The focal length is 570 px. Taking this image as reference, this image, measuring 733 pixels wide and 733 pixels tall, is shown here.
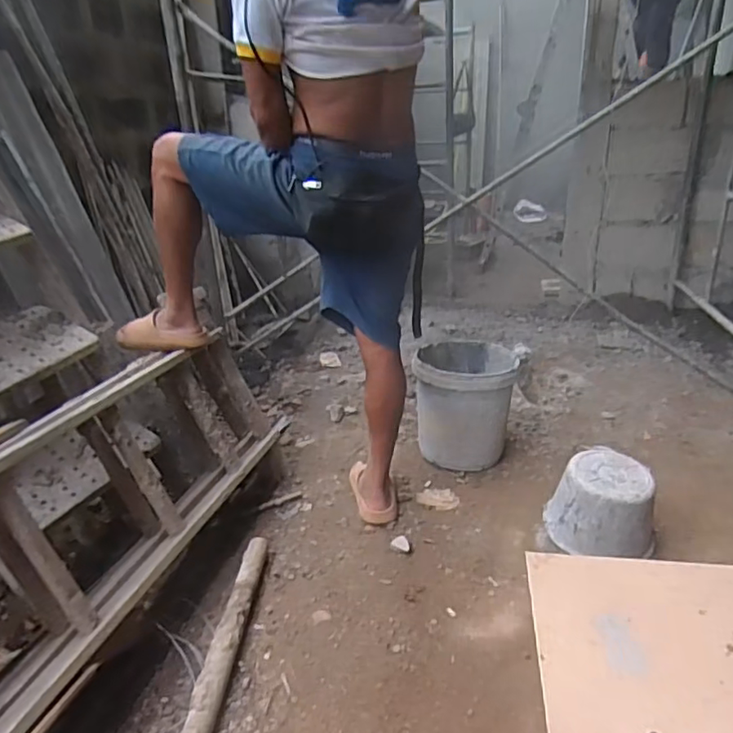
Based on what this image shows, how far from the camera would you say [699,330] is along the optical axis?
99.85 inches

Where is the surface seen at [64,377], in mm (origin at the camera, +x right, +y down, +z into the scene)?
(-740, 27, 1402)

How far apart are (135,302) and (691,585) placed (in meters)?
2.065

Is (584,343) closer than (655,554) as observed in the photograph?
No

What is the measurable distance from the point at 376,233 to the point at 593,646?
2.794 feet

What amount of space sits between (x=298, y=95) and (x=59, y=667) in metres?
1.091

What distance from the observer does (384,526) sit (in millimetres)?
1454

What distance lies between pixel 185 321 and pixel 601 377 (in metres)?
1.545

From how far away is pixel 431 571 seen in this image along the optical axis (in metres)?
1.300

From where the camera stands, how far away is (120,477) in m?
1.250

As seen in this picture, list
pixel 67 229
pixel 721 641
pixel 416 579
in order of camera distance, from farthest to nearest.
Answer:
pixel 67 229
pixel 416 579
pixel 721 641

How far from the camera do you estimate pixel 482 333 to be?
259.3 centimetres

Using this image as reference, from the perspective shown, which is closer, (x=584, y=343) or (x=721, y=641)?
(x=721, y=641)

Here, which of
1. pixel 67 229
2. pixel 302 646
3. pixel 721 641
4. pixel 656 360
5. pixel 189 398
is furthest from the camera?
pixel 656 360

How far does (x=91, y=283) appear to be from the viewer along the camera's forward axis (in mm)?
1983

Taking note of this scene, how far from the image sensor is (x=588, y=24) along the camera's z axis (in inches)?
94.33

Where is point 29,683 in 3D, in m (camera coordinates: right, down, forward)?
(-0.537, 0.505, 0.914)

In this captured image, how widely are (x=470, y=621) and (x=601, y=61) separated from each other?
2340mm

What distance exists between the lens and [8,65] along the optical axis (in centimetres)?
194.4

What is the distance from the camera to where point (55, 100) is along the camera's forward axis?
1.913 metres

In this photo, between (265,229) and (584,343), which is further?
(584,343)

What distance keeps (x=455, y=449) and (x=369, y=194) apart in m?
0.778

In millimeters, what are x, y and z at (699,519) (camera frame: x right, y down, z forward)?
(827, 379, 1421)
